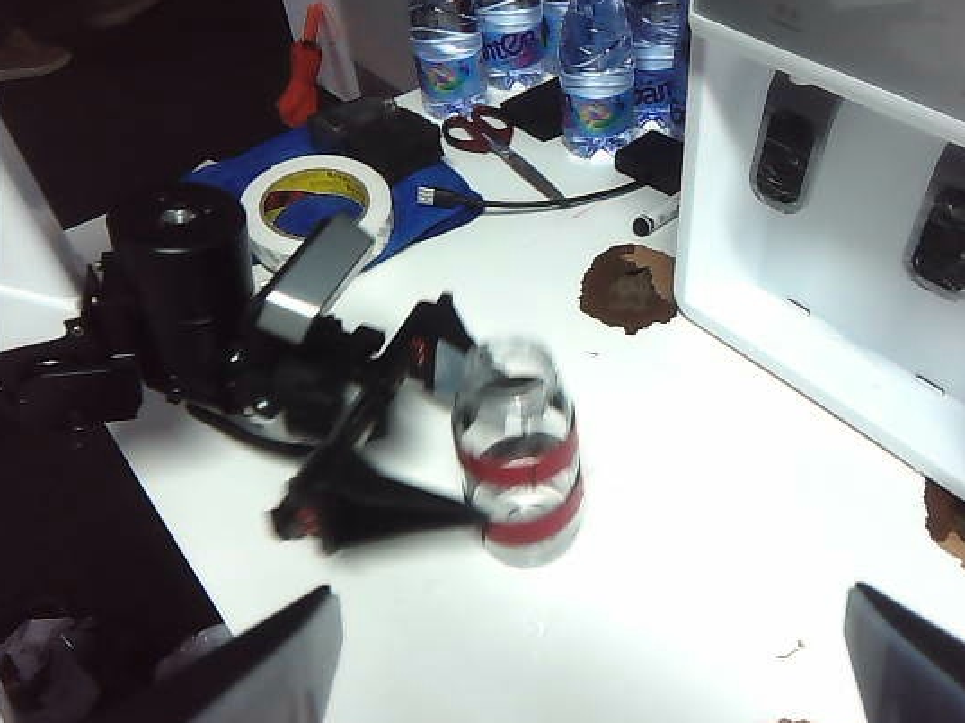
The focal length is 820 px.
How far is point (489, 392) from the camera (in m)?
0.392
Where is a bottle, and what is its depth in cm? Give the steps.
Location: (444, 24)
Opposite edges: (411, 40), (480, 36)
Size in pixels = √((480 - 411)² + (40 - 36)²) = 69 px
Actual size ≈ 6.4 cm
Depth = focal length × actual size / size in pixels = 820 × 6.4 / 69 = 76.1 cm
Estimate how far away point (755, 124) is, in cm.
49.2
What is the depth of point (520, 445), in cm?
39.2
